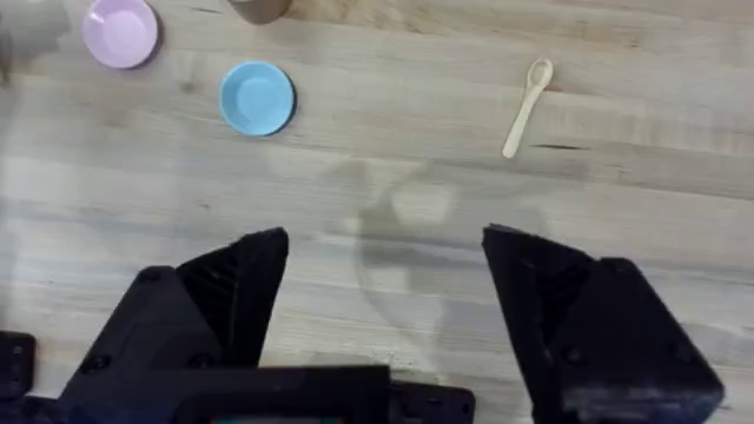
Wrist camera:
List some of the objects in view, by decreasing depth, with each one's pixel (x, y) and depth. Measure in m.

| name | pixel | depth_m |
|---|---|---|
| blue bowl | [256, 98] | 0.462 |
| pink bowl | [118, 33] | 0.461 |
| wooden spoon | [540, 74] | 0.458 |

